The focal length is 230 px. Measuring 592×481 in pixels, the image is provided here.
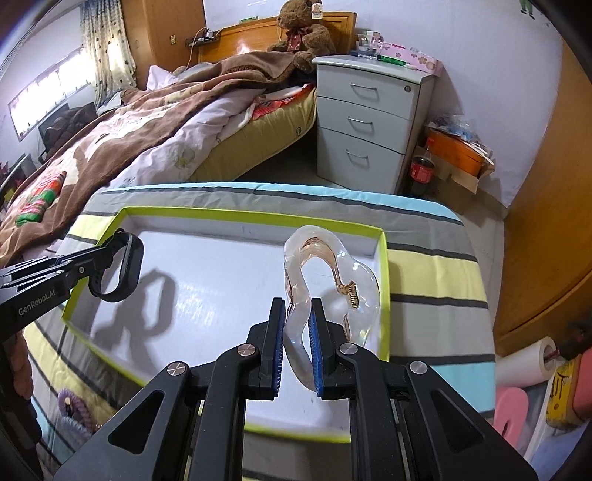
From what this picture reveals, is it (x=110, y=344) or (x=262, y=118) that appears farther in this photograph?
(x=262, y=118)

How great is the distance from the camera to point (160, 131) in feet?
1.883

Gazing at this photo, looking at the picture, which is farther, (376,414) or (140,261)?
(140,261)

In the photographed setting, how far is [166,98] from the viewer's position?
820mm

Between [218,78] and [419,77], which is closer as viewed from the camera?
[419,77]

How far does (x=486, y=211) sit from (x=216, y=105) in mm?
1362

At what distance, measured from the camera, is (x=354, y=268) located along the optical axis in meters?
0.123

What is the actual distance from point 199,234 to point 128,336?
0.124m

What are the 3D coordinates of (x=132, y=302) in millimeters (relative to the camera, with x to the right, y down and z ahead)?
(-153, 51, 172)

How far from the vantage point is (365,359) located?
0.069 meters

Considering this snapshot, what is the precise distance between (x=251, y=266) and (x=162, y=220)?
114mm

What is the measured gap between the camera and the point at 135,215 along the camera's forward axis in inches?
8.46

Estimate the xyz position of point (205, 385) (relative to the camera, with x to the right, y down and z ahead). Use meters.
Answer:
(-0.029, 0.044, 0.060)

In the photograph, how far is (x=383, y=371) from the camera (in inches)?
2.59

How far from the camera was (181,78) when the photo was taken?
108.5cm

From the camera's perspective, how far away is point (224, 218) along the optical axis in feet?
0.641

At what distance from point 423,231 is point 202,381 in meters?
0.229
